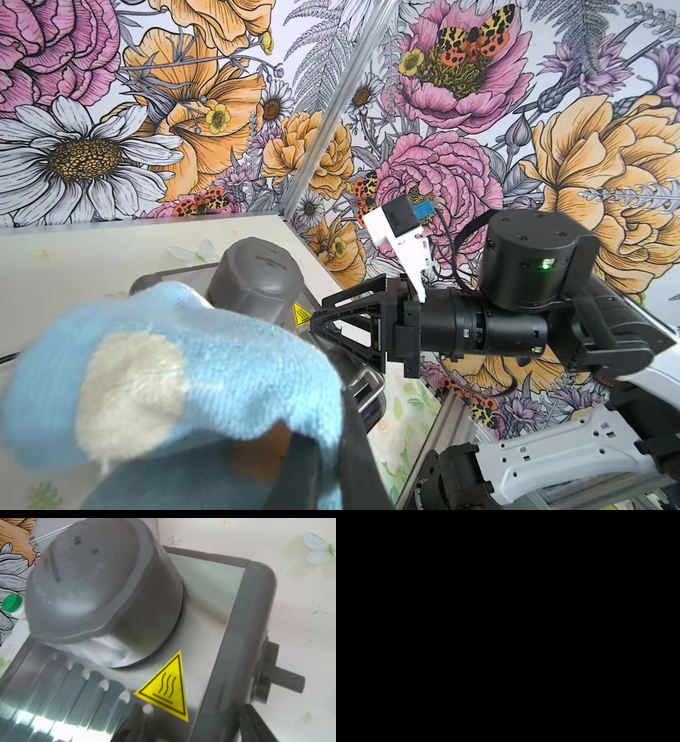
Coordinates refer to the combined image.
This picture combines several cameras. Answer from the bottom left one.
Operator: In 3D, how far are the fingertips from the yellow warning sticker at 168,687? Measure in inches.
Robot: 0.7 inches.
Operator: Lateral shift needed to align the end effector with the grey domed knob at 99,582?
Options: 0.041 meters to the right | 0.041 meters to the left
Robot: 0.041 meters to the left
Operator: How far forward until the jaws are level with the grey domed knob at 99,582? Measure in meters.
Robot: 0.016 meters.
